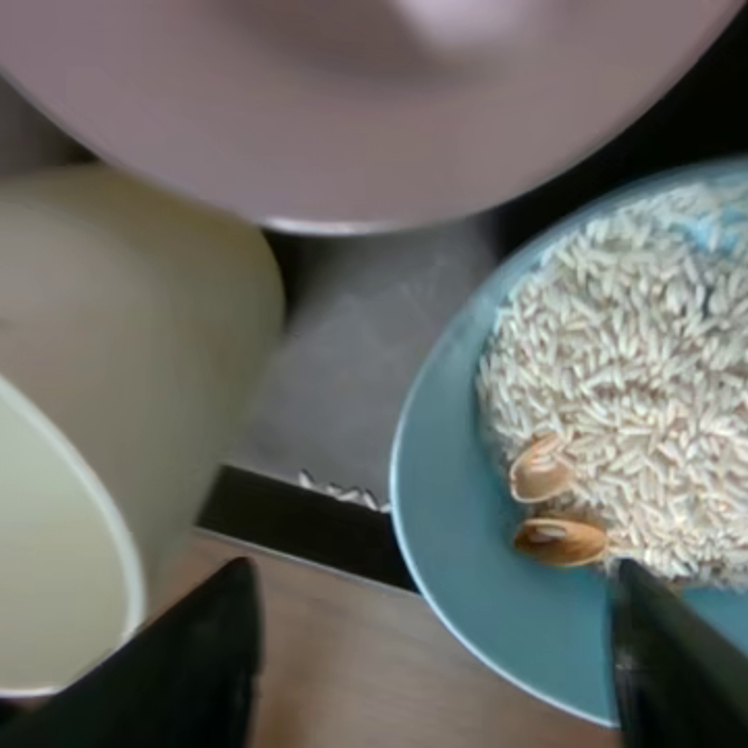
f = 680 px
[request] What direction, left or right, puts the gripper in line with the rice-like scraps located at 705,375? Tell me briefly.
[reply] The rice-like scraps located at 705,375? right.
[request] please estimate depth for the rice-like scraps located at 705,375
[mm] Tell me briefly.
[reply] Roughly 149 mm from the viewpoint.
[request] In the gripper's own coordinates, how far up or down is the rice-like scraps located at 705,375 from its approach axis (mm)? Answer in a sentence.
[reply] Nudge it 8 mm up.
